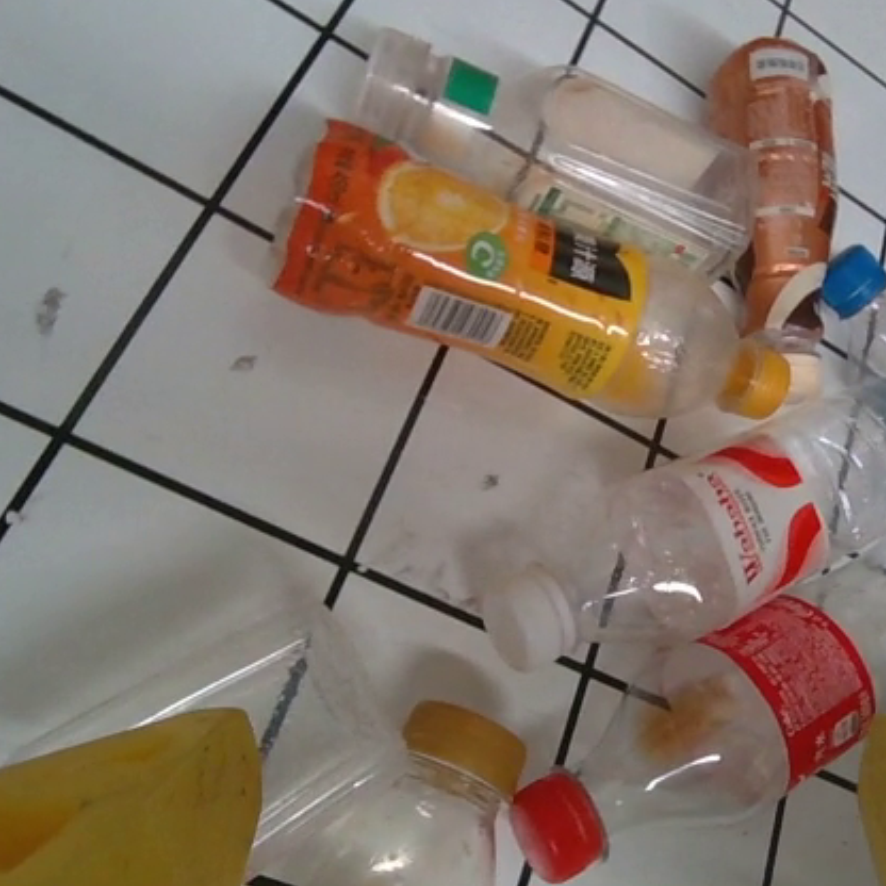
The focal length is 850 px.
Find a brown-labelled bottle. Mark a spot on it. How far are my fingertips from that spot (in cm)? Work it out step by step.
Where the fingertips would meet: at (560, 752), depth ~ 9.4 cm
Brown-labelled bottle: at (784, 154), depth ~ 37.0 cm
Forward = object depth - fingertip depth = 37.0 - 9.4 = 27.6 cm
Right of the fingertips ~ 10.3 cm
Down from the fingertips ~ -16.3 cm
Total distance = sqrt(forward**2 + right**2 + down**2) = sqrt(27.6**2 + 10.3**2 + (-16.3)**2) = 33.7 cm
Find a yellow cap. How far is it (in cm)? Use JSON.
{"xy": [757, 380], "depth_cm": 34.2}
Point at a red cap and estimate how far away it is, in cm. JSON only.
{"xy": [559, 827], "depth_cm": 25.5}
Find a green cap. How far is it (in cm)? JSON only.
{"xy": [469, 86], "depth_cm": 31.7}
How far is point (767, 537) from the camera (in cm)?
29.5
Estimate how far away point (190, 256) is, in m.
0.300
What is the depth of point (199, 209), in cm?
30.7
